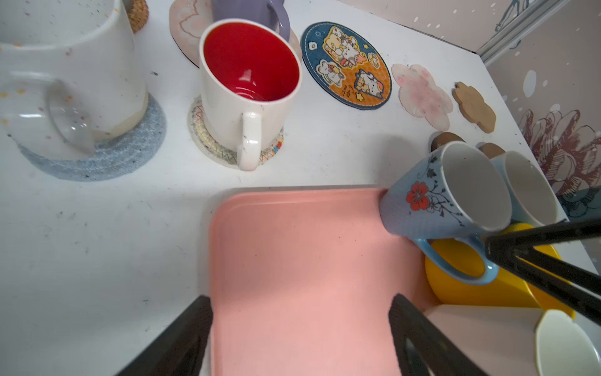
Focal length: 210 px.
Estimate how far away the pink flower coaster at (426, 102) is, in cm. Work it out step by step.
Physical size ≈ 15.9 cm
Edges: (395, 64), (449, 128)
Apparent size = √((449 - 395)² + (128 - 64)²) = 84 px
Depth = focal length × physical size / apparent size = 210 × 15.9 / 84 = 39.8 cm
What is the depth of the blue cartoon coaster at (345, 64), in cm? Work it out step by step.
Physical size ≈ 17.7 cm
Edges: (306, 30), (386, 101)
Apparent size = √((386 - 306)² + (101 - 30)²) = 107 px
Depth = focal length × physical size / apparent size = 210 × 17.7 / 107 = 34.7 cm
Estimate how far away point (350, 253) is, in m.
0.24
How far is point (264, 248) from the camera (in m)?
0.21
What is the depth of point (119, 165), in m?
0.18
